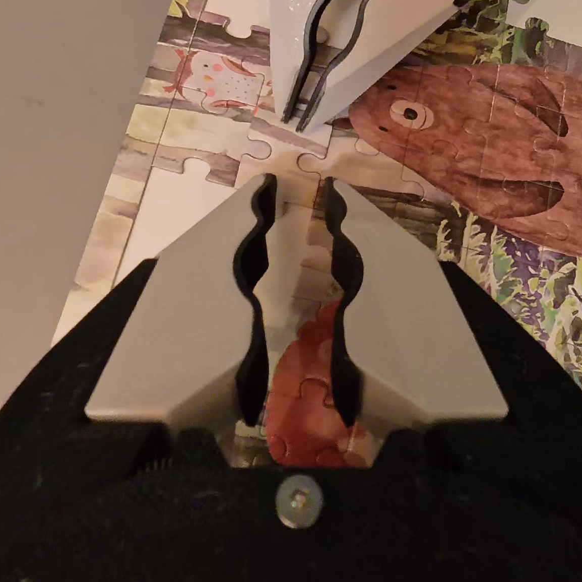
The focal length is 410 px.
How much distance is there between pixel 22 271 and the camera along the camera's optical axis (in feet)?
0.478

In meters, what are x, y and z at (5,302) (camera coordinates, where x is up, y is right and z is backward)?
(-0.002, -0.097, -0.145)

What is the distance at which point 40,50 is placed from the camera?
0.477 feet

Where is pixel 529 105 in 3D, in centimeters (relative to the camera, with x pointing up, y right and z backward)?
(8.0, 10.3, -15.9)

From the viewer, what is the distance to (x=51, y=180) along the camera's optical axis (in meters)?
0.146

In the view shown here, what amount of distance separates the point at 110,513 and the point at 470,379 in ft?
0.184

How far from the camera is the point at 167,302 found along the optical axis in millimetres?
87

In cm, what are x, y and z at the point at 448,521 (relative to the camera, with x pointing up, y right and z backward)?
(-2.7, 1.9, -5.3)

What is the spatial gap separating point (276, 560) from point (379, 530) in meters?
0.012

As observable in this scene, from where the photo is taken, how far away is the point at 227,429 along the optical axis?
0.260 feet

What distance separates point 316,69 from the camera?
0.500ft

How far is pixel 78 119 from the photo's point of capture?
147 millimetres

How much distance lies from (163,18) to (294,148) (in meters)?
0.075

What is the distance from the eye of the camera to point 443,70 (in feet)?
0.513

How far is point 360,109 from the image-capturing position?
154 mm
